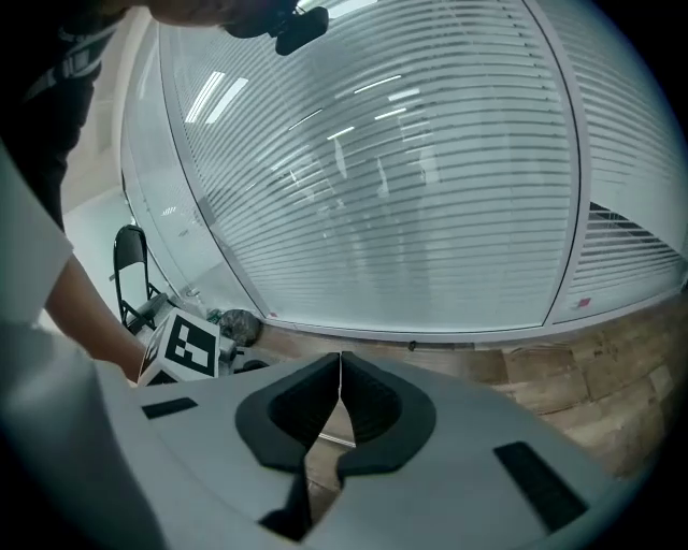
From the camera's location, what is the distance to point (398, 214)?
0.330m

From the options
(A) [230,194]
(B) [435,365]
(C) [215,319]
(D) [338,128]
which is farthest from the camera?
(C) [215,319]

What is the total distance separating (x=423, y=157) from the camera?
252 mm

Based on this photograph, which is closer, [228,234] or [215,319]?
[228,234]

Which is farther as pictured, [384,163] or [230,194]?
[230,194]

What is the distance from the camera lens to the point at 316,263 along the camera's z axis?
496mm

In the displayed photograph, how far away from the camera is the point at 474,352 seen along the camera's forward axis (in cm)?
36.4

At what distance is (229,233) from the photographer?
0.599 meters

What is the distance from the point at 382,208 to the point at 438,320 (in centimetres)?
34.9

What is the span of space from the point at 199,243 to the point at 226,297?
0.365 m

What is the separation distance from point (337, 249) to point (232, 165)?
1.470ft

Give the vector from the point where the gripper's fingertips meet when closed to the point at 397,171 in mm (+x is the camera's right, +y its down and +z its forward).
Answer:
(113, -257, 178)

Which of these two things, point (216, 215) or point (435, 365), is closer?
point (435, 365)

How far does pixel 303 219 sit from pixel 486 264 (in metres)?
0.469

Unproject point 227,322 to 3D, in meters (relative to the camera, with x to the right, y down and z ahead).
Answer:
(-0.628, 0.268, 0.747)

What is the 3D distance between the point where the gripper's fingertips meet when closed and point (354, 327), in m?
0.492

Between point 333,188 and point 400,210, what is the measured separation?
0.526ft

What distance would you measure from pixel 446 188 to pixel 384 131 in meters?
0.164

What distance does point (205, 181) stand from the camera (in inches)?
19.26

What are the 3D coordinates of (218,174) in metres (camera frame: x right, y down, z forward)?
(-0.454, -0.359, 0.449)

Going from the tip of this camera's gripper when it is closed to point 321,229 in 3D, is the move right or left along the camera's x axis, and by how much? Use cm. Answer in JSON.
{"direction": "left", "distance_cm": 5.2}

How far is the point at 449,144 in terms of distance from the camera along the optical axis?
0.716ft

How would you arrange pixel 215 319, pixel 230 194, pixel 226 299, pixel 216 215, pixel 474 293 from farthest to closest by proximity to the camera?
pixel 226 299, pixel 215 319, pixel 216 215, pixel 230 194, pixel 474 293

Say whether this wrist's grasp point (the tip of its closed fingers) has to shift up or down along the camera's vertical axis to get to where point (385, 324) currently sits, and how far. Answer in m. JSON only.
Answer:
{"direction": "down", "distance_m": 0.119}

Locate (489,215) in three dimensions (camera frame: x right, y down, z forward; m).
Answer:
(0.290, -0.115, 0.249)

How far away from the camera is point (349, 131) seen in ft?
0.893

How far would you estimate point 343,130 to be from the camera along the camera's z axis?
27.5 centimetres
